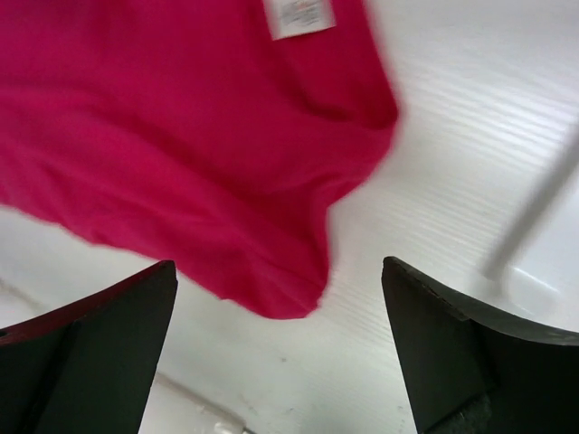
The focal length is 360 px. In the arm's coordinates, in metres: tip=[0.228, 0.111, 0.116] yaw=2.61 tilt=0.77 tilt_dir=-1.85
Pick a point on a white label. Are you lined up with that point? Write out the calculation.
White label: pixel (292, 17)
Where the gripper would land if lowered straight down: (316, 230)
Gap right in the picture ≈ -0.012 m
Gap up in the picture ≈ 0.131 m
Picture right, in the arm's axes = (cos(yaw), sin(yaw)) = (cos(2.61), sin(2.61)) = (-0.862, 0.507)
Picture up, in the arm's axes = (-sin(yaw), cos(yaw)) = (-0.507, -0.862)
Move = gap right × picture right + gap up × picture up = -0.012 × (-0.862, 0.507) + 0.131 × (-0.507, -0.862) = (-0.056, -0.119) m
Target = tip + move = (0.228, 0.111) + (-0.056, -0.119) = (0.172, -0.008) m
Length of the move = √((-0.056)² + (-0.119)²) = 0.132 m
Lined up (within 0.02 m)? 0.132 ≥ 0.02, so no
